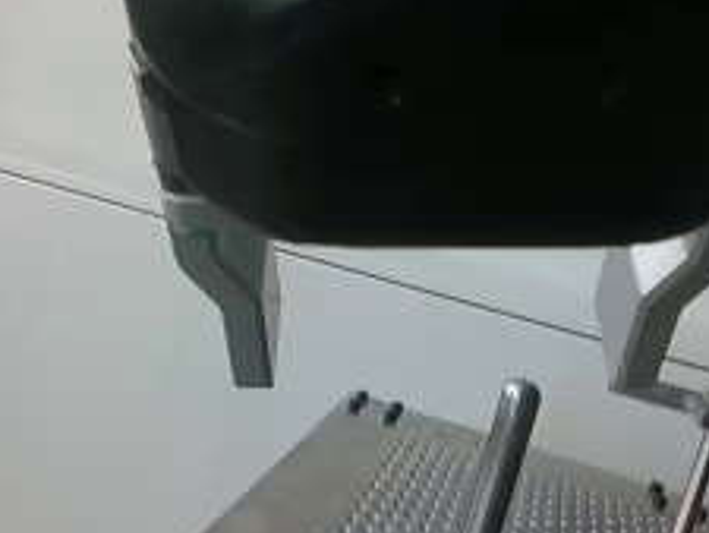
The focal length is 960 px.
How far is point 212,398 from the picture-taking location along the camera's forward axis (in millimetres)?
1319

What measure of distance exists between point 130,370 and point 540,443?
22.58 inches

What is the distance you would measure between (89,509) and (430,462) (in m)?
0.872

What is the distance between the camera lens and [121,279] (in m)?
1.330

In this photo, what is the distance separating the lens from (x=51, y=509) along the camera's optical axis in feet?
4.611

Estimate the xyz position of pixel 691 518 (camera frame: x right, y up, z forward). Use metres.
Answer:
(0.209, -0.157, 0.585)

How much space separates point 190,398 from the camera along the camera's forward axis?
4.354 feet

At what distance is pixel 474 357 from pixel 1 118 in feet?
3.030

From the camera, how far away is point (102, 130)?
158.6cm

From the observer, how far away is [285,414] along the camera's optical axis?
129.5cm

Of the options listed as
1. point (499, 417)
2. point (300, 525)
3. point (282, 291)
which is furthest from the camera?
point (282, 291)

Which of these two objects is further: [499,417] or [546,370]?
[546,370]

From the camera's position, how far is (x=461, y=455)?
696mm

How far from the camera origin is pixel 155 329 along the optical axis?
1.327m

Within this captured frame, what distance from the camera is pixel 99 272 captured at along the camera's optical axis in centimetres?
133.7

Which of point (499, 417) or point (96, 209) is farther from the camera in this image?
point (96, 209)

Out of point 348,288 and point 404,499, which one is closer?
point 404,499

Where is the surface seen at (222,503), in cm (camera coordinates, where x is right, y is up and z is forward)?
(-18.7, -33.4, 133.8)

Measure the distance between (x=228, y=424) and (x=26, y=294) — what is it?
0.343 meters

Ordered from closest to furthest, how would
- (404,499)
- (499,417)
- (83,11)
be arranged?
(499,417) → (404,499) → (83,11)

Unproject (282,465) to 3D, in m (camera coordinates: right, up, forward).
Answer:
(-0.045, -0.124, 0.594)

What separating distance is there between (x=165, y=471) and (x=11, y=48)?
2.482 feet

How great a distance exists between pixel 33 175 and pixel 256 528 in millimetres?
972
